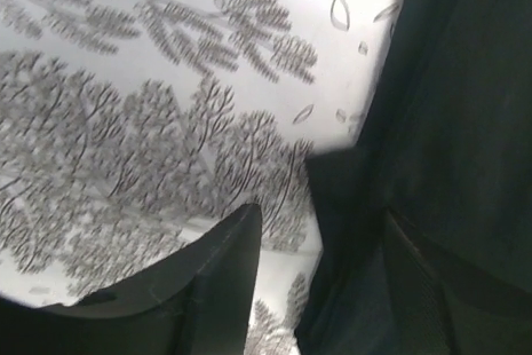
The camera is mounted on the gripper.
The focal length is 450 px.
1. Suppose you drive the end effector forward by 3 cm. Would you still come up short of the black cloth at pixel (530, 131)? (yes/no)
no
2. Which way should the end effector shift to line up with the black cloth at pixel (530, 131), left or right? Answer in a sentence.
To bring the tool in line with the black cloth at pixel (530, 131), nudge it right.
